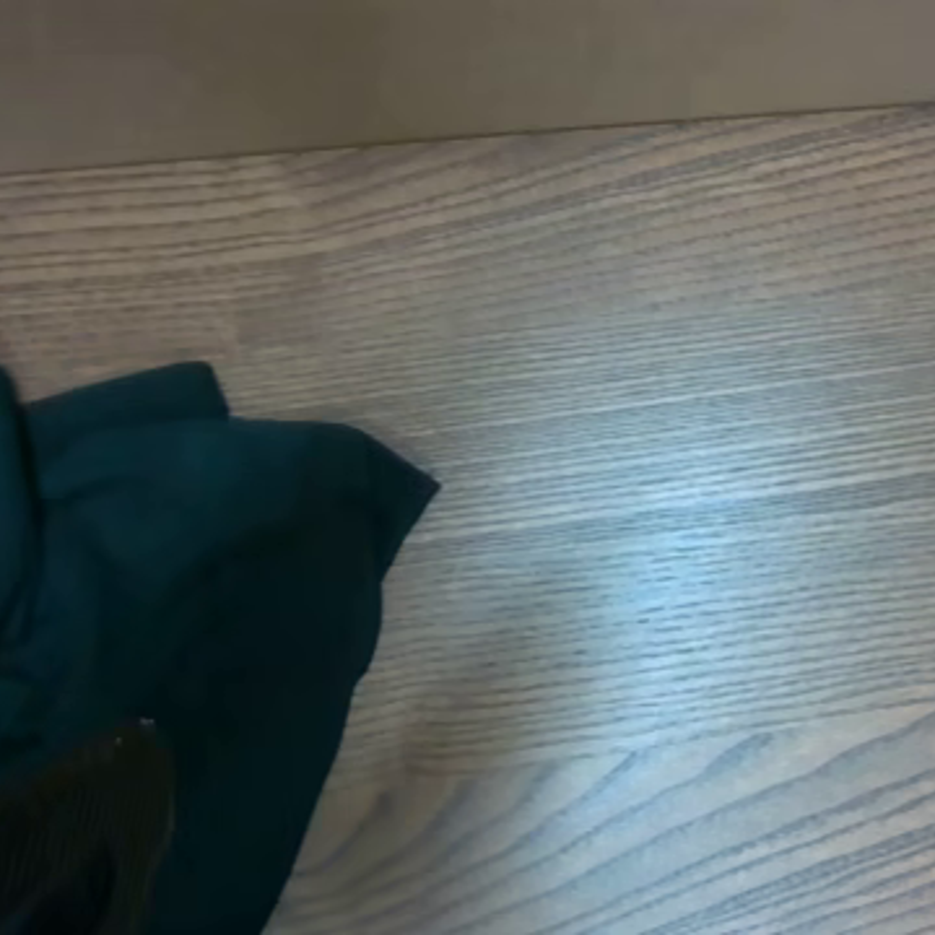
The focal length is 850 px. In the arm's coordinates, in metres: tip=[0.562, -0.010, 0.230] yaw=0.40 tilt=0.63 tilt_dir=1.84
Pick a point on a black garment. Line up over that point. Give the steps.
Black garment: pixel (79, 562)
Spot straight below the gripper: (510, 656)
Offset right in the picture: about -0.155 m
Offset up in the picture: about 0.033 m
Picture right, in the arm's axes = (cos(yaw), sin(yaw)) = (cos(0.40), sin(0.40)) = (0.921, 0.389)
Picture up, in the arm's axes = (-sin(yaw), cos(yaw)) = (-0.389, 0.921)
Move = offset right * picture right + offset up * picture up = -0.155 * (0.921, 0.389) + 0.033 * (-0.389, 0.921) = (-0.156, -0.030) m
New position = tip + move = (0.562, -0.010) + (-0.156, -0.030) = (0.406, -0.040) m
Length of the move = sqrt((-0.156)^2 + (-0.030)^2) = 0.159 m
Lined up to begin with (within 0.02 m)? 0.159 >= 0.02, so no
